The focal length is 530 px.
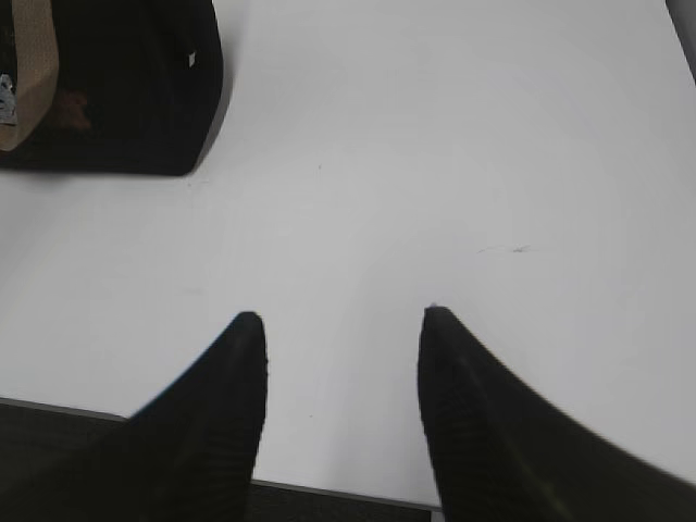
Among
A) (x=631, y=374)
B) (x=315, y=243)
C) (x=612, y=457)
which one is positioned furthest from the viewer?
(x=315, y=243)

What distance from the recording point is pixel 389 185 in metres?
0.376

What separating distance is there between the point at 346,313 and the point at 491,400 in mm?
241

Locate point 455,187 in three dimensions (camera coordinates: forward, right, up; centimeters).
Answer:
(37.3, 7.3, 3.8)

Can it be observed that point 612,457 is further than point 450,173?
No

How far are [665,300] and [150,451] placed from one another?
333 millimetres

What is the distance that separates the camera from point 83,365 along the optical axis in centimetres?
30.8

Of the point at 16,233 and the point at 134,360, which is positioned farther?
the point at 16,233

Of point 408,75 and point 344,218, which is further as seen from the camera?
point 408,75

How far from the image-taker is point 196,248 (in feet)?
1.153

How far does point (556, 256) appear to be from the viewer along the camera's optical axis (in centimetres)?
34.1

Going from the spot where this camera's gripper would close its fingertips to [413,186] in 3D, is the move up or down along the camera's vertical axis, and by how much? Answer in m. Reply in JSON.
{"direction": "up", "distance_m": 0.064}

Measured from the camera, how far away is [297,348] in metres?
0.310

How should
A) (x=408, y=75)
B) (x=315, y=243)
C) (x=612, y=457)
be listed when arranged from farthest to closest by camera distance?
(x=408, y=75), (x=315, y=243), (x=612, y=457)

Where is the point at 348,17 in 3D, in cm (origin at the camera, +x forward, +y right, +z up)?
(48.2, -0.2, 20.1)

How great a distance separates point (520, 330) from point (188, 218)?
0.227 m

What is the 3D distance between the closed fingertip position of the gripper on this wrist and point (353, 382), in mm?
185

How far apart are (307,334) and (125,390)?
0.343 ft

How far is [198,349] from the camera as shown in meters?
0.311

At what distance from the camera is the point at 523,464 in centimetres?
6.6

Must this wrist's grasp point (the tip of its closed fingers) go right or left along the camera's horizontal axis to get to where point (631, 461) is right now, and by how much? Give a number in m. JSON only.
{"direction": "right", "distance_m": 0.036}

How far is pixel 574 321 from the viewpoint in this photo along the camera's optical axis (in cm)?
31.6

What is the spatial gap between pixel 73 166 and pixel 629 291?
39.5cm

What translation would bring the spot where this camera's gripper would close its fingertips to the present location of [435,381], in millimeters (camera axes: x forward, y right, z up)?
(-15, 18, -2)

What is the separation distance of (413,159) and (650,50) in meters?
0.235

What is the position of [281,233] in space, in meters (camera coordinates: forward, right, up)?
(0.356, -0.046, 0.005)

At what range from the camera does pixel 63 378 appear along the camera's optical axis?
30.3cm
